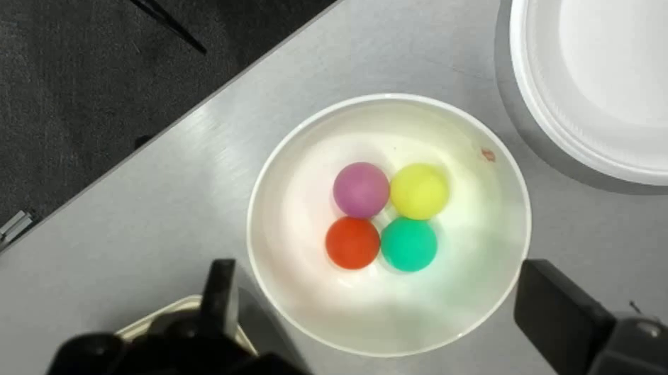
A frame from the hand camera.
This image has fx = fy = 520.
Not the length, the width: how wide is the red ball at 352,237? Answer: I'd estimate 1.6 inches.
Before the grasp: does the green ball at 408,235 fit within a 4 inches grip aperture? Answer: yes
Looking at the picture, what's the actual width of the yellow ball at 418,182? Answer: Close to 1.6 inches.
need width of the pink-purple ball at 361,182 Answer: roughly 1.5 inches
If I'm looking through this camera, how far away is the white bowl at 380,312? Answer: The camera is 15.6 inches from the white bowl at 380,312.
